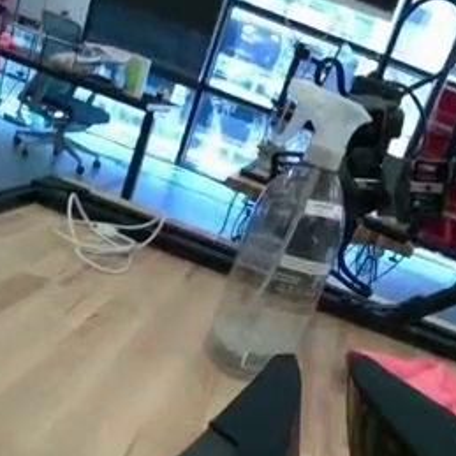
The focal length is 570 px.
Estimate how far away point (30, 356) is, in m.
0.42
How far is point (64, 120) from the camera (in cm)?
393.9
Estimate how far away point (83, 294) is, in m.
0.54
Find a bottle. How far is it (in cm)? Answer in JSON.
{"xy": [294, 229], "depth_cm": 48.2}
